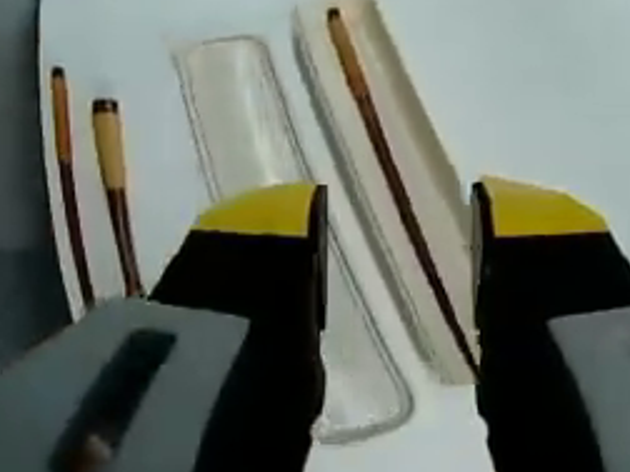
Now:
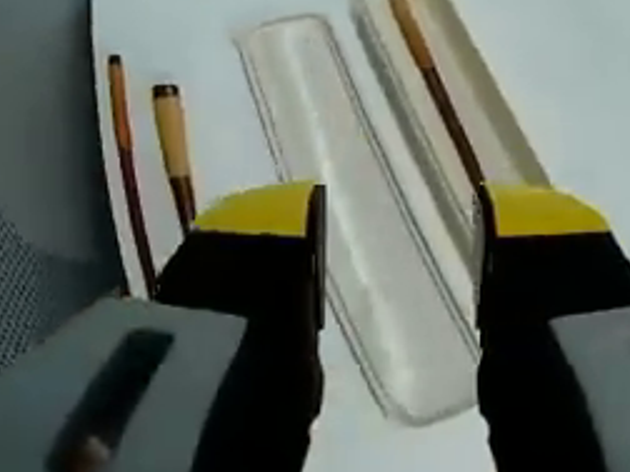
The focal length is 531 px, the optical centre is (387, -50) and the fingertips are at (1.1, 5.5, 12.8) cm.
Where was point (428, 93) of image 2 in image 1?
[360, 119]
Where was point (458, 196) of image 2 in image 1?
[382, 222]
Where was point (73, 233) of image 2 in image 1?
[16, 234]
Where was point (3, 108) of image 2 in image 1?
out of view
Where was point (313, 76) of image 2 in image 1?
[249, 96]
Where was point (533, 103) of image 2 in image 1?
[462, 132]
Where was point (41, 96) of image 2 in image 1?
out of view
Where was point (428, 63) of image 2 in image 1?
[362, 89]
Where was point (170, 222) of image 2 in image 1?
[104, 232]
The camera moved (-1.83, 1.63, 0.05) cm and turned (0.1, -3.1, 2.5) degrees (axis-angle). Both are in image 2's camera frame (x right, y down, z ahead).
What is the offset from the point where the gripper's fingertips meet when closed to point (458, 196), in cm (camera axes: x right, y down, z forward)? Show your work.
In image 1: (382, 222)
Lens distortion: too large to triangulate
Estimated depth ≈ 25.2 cm
Right of the camera ≈ 3.7 cm
Down from the camera ≈ 12.7 cm
From the fingertips = (right, down, depth) − fingertips = (3.7, 12.7, 25.2) − (1.1, 5.5, 12.8) = (2.6, 7.2, 12.4) cm
Would the fingertips close on that exact spot? no
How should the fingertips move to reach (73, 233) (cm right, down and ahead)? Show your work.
In image 1: (16, 234)
Lens distortion: too large to triangulate
Estimated depth ≈ 20.5 cm
Right of the camera ≈ -15.9 cm
Down from the camera ≈ 14.3 cm
From the fingertips = (right, down, depth) − fingertips = (-15.9, 14.3, 20.5) − (1.1, 5.5, 12.8) = (-17.0, 8.8, 7.7) cm
Would the fingertips close on that exact spot? no
